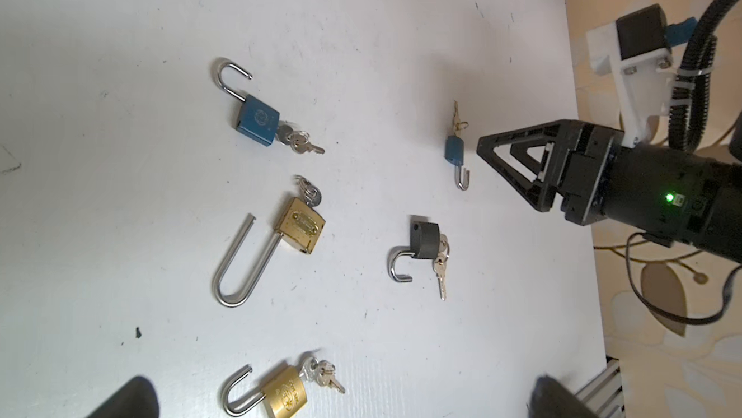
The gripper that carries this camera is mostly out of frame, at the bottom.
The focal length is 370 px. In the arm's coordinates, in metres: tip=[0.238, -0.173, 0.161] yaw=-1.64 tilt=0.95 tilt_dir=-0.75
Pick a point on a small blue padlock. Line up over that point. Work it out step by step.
Small blue padlock: pixel (258, 119)
Spot straight below the gripper: (159, 334)
Error right in the image ≈ 0.044 m
Error up in the image ≈ 0.122 m
Image right, in the arm's axes = (cos(yaw), sin(yaw)) = (cos(-1.64), sin(-1.64)) = (-0.069, -0.998)
Image up, in the arm's axes = (-sin(yaw), cos(yaw)) = (0.998, -0.069)
Move = error right * image right + error up * image up = 0.044 * (-0.069, -0.998) + 0.122 * (0.998, -0.069) = (0.119, -0.052) m
Goal = tip + move = (0.238, -0.173) + (0.119, -0.052) = (0.357, -0.225) m
Length of the move = sqrt(0.119^2 + (-0.052)^2) = 0.130 m
Already lined up (within 0.02 m)? 0.130 >= 0.02, so no
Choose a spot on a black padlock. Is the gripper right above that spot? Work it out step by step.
Black padlock: pixel (422, 231)
Spot straight below the gripper: (159, 334)
Error right in the image ≈ 0.210 m
Error up in the image ≈ 0.065 m
Image right, in the arm's axes = (cos(yaw), sin(yaw)) = (cos(-1.64), sin(-1.64)) = (-0.069, -0.998)
Image up, in the arm's axes = (-sin(yaw), cos(yaw)) = (0.998, -0.069)
Move = error right * image right + error up * image up = 0.210 * (-0.069, -0.998) + 0.065 * (0.998, -0.069) = (0.050, -0.214) m
Goal = tip + move = (0.238, -0.173) + (0.050, -0.214) = (0.288, -0.387) m
Length of the move = sqrt(0.050^2 + (-0.214)^2) = 0.220 m
Lined up (within 0.02 m)? 0.220 >= 0.02, so no
